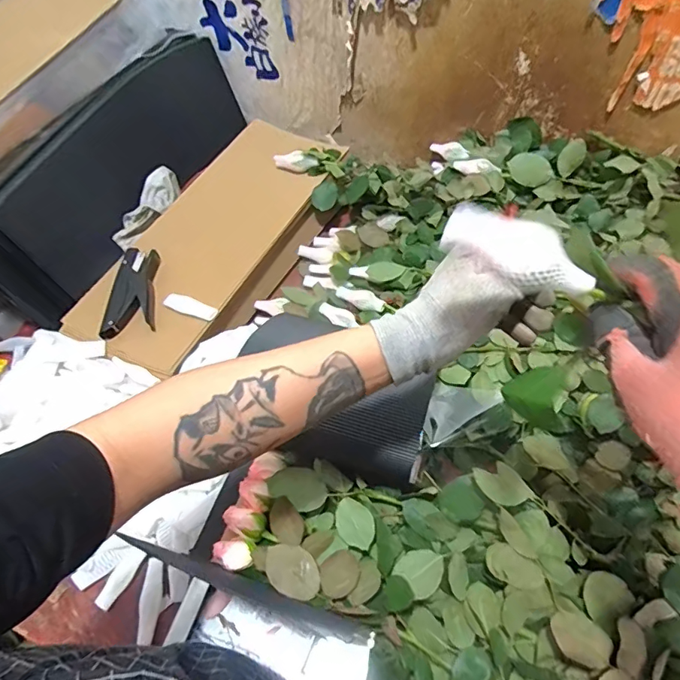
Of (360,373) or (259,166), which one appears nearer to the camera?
(360,373)

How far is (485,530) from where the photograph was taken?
503 millimetres

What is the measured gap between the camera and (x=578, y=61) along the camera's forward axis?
2.341 feet

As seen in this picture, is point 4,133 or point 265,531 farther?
point 4,133

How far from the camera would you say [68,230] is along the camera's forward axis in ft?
2.917

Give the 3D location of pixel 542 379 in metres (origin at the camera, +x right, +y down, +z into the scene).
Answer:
(0.131, 0.025, 0.308)

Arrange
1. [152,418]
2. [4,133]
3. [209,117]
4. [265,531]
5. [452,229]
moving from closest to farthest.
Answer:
[452,229] < [152,418] < [265,531] < [4,133] < [209,117]

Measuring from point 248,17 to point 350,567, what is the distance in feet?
2.929

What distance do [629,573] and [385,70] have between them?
813 millimetres

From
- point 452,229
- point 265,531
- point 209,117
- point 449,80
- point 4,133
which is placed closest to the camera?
point 452,229

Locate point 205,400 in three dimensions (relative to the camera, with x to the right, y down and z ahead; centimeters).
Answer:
(-9.2, 4.1, 32.4)

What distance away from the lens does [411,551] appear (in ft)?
1.550

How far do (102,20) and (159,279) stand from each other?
460mm

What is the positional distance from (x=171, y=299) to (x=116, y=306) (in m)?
0.082

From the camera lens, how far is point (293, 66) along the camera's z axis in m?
0.885

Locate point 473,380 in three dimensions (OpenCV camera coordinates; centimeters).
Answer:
(17.6, 5.4, 62.9)

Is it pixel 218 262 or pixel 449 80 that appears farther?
pixel 449 80

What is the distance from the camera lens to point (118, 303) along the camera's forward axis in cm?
71.0

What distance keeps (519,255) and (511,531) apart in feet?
1.086

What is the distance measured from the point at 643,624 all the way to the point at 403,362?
1.150 ft

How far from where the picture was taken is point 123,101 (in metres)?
0.838

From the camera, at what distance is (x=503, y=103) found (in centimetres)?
80.0

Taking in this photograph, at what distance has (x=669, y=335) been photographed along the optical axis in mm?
240
